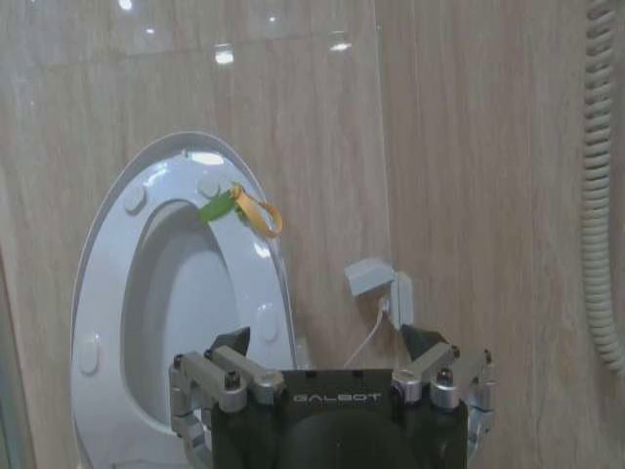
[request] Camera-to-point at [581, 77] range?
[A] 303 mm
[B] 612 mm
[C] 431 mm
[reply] [A]
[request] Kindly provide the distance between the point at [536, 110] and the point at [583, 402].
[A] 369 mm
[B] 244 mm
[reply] [B]
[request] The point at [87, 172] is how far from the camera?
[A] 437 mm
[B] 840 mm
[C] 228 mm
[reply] [B]
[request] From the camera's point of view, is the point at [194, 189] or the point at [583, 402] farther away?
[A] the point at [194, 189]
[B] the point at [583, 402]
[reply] [A]
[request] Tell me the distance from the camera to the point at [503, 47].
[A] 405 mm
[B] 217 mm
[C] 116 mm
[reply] [A]
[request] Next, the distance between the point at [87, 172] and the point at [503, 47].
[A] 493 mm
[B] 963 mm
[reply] [B]
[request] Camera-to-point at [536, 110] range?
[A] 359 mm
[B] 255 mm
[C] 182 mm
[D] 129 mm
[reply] [A]
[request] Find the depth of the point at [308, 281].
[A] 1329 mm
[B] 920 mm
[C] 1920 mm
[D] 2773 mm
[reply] [B]
